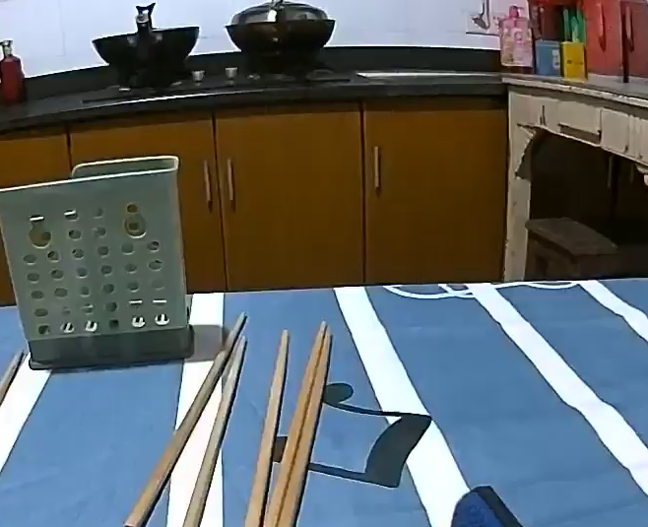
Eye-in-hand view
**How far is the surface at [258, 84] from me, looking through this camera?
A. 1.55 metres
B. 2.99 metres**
A

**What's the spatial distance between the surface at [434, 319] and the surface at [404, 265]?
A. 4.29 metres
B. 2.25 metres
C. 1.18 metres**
C

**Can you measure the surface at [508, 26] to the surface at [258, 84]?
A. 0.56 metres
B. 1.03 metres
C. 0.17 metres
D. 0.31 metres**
B

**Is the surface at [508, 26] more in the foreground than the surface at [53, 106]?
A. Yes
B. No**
B

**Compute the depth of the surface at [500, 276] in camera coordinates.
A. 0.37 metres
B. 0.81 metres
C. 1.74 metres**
C

